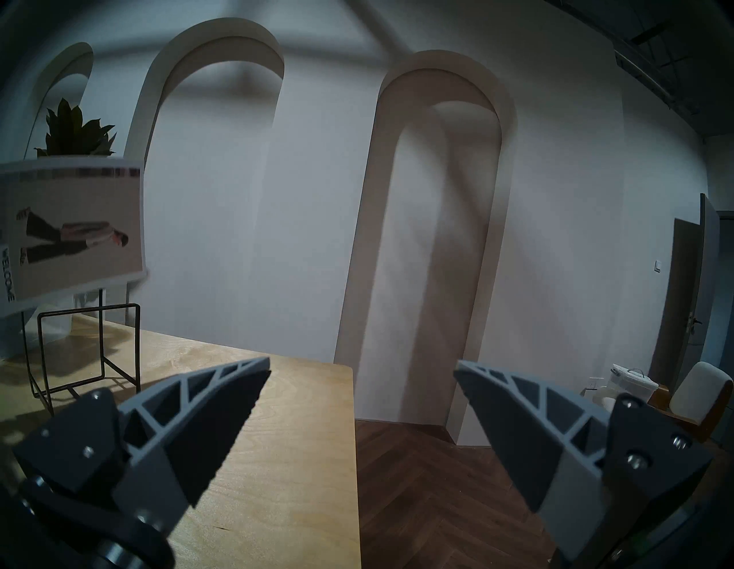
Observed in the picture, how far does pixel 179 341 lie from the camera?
1.820 ft

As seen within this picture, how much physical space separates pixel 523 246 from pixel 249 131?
164.1 centimetres

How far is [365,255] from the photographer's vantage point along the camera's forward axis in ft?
5.239

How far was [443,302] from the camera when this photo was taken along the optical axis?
65.42 inches

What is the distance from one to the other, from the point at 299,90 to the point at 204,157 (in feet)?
2.118

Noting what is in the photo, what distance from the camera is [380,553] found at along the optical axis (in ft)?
2.724

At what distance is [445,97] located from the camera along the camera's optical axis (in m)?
1.543

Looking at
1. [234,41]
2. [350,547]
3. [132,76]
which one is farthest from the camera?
[234,41]

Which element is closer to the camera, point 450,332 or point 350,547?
point 350,547

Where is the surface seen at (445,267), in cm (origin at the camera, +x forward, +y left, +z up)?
(164.1, -48.8, 9.8)

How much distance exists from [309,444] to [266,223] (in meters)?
1.207

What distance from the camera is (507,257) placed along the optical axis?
146.3 cm

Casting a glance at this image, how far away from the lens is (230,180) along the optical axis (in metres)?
1.479

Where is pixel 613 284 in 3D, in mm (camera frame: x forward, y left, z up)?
(1542, -1578, -3)

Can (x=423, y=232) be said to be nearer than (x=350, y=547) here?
No

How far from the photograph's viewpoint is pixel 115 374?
37.1 cm

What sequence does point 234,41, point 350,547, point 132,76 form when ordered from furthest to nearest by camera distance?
point 234,41 → point 132,76 → point 350,547

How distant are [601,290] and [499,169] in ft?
3.224

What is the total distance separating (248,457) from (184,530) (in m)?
0.112

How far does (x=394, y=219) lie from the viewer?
62.63 inches

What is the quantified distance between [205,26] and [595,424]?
2117 mm

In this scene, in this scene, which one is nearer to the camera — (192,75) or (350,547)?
(350,547)

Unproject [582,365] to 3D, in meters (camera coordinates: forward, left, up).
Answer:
(1.573, -1.376, -0.515)
